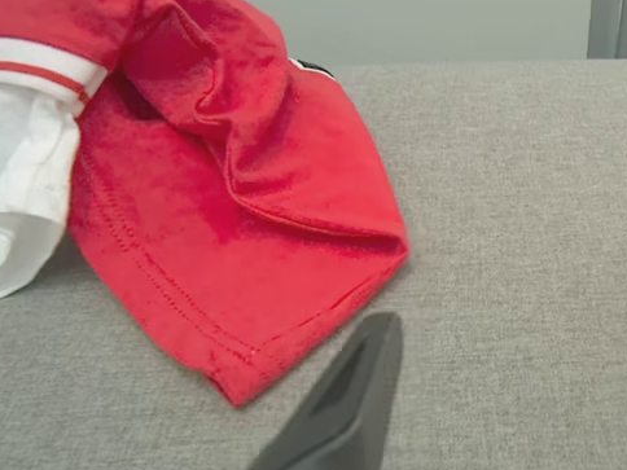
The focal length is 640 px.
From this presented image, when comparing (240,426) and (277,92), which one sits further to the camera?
(277,92)

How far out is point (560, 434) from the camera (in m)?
0.165

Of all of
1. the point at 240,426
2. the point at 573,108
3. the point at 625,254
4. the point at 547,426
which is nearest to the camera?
the point at 547,426

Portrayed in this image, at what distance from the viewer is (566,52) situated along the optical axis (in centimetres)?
67.4

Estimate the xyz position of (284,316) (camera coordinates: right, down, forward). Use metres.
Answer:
(-0.009, 0.027, 0.220)

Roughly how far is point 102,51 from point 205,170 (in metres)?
0.052

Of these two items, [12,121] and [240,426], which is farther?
[12,121]

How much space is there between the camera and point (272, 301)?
22.7 cm

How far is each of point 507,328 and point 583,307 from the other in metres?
0.028

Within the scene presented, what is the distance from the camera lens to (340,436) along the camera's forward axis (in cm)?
7.9

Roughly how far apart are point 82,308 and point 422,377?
0.128 meters

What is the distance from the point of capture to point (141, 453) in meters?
0.197

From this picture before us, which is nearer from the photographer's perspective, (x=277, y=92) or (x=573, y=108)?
(x=277, y=92)

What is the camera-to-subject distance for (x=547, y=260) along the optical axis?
0.722 feet

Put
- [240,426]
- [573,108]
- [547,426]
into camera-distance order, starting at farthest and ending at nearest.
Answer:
[573,108]
[240,426]
[547,426]

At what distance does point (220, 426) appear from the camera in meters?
0.196

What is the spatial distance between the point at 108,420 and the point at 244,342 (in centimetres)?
4.5

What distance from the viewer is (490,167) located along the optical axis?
277mm

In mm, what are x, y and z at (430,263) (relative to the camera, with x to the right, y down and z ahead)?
(42, 10, 231)

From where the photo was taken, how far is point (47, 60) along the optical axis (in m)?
0.259

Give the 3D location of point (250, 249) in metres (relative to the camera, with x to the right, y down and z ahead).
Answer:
(-0.022, 0.006, 0.253)

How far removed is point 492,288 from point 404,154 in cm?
10.1

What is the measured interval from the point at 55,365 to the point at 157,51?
0.122 metres
